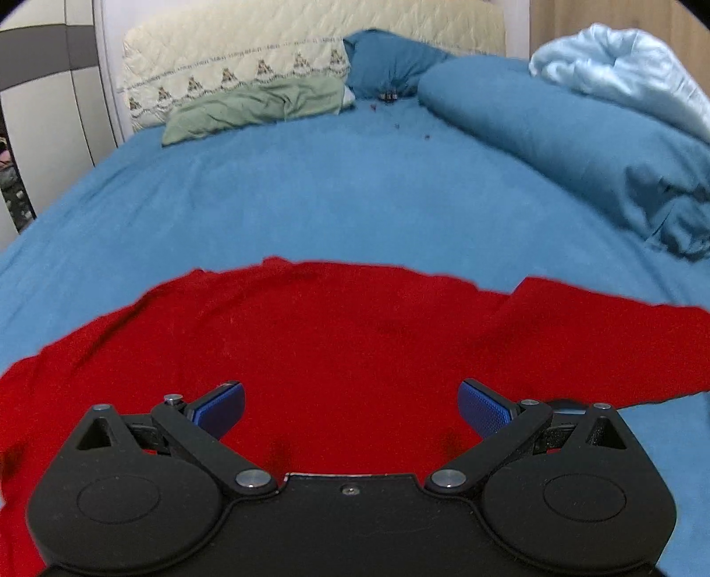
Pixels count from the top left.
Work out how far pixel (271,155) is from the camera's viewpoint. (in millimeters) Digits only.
621

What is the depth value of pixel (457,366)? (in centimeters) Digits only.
22.2

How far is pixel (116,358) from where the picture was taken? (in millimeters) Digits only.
239

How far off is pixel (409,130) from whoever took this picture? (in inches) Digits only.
28.0

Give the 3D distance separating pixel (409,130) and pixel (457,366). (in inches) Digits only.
27.1

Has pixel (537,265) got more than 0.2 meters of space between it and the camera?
yes

